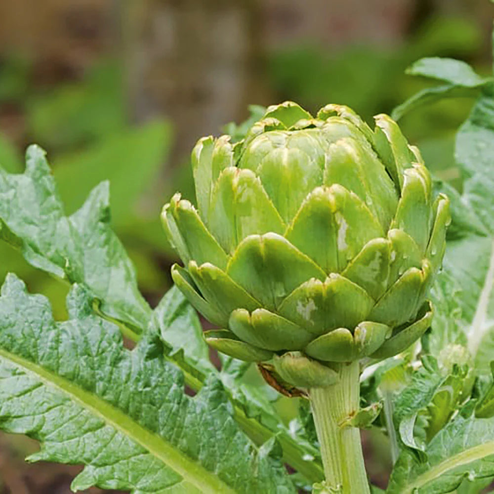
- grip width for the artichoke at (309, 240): 0.100 m
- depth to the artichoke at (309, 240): 0.523 m
